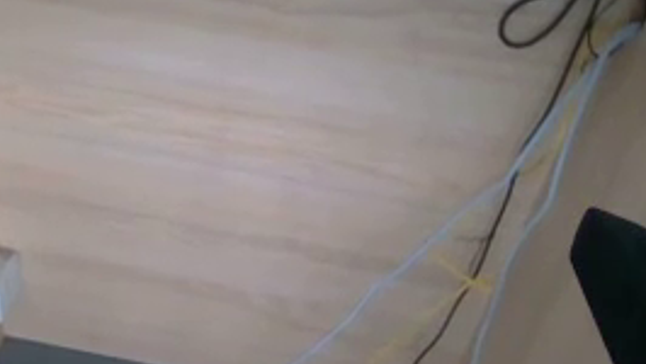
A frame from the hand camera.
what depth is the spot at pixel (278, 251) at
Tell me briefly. Maybe 1.134 meters.
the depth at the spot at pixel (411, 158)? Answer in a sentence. The spot at pixel (411, 158) sits about 1.042 meters away.
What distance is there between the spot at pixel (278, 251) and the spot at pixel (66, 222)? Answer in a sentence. I'd say 0.303 meters.
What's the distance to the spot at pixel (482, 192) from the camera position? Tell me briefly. About 1.060 meters from the camera.
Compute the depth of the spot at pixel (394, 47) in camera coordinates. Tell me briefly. About 0.960 meters from the camera.
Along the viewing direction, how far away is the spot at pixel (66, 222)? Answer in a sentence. The spot at pixel (66, 222) sits about 1.118 meters away.
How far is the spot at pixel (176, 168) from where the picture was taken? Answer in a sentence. That's 1.060 meters.
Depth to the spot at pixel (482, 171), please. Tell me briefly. 1.046 meters, roughly.
